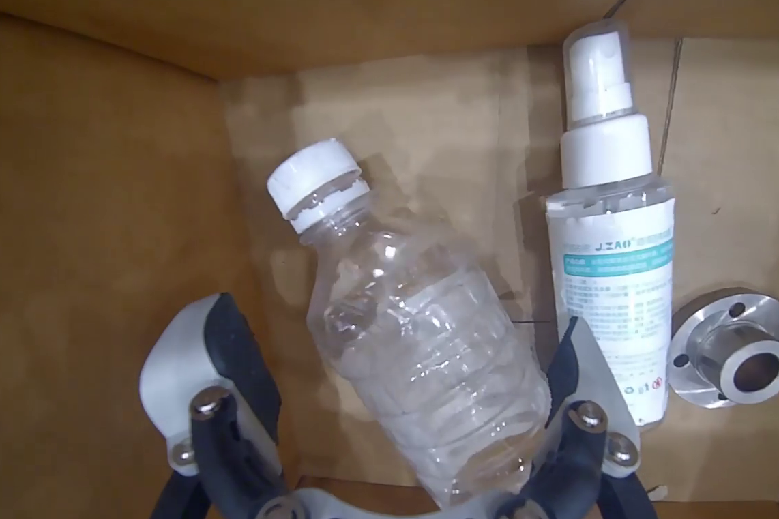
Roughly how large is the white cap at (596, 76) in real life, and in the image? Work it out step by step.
Physical size ~ 3.3 cm
Opposite edges: (592, 24), (601, 118)
Size in the image = sqrt((601 - 592)**2 + (118 - 24)**2) = 94 px
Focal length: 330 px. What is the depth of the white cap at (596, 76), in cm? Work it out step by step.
Distance = focal length * physical size / size in the image = 330 * 3.3 / 94 = 11.6 cm
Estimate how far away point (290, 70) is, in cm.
14.6
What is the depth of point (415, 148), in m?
0.148
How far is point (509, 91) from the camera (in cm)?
13.6
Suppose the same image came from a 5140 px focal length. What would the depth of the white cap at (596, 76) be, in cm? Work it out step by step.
Distance = focal length * physical size / size in the image = 5140 * 3.3 / 94 = 180.4 cm
